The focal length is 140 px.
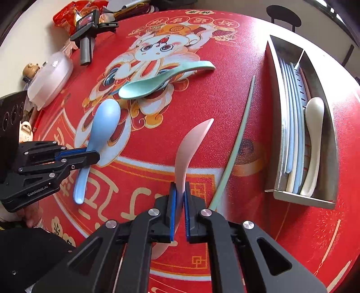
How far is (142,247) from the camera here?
0.172ft

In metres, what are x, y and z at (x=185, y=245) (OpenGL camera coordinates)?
(0.007, -0.103, -0.123)

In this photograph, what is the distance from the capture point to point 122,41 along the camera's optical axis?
0.29 metres

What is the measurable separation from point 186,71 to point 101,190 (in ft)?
0.66

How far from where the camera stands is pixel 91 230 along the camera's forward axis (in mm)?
146

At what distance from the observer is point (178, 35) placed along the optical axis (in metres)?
0.24

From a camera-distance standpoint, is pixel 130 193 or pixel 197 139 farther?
pixel 130 193

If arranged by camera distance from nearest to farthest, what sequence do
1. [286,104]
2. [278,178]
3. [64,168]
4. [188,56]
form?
[278,178], [64,168], [286,104], [188,56]

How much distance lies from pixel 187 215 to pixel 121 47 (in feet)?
1.33

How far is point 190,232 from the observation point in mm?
70

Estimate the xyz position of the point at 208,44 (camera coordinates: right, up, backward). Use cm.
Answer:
(5.9, 20.9, -21.1)

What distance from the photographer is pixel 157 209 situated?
88 mm

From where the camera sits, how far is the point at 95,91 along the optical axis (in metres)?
0.23

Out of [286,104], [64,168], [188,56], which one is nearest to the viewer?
[64,168]

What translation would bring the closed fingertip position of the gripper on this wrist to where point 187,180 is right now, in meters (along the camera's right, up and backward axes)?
(0.008, 0.004, -0.016)

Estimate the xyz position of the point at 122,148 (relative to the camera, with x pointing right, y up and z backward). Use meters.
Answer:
(-0.076, 0.001, -0.173)

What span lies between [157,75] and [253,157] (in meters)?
0.19

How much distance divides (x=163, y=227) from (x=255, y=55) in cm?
28.9

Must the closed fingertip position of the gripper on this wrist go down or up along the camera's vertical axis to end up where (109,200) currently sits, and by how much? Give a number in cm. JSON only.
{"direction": "down", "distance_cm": 2.8}

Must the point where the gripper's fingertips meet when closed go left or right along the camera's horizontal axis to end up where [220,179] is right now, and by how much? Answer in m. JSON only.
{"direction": "right", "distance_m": 0.042}

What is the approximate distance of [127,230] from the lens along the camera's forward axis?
0.07 meters

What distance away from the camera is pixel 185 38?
23.0 centimetres

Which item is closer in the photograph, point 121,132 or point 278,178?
point 278,178

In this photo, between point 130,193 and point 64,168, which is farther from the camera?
point 130,193

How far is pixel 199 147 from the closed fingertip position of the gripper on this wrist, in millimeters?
51

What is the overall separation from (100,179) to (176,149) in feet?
0.37

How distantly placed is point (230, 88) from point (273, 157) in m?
0.11
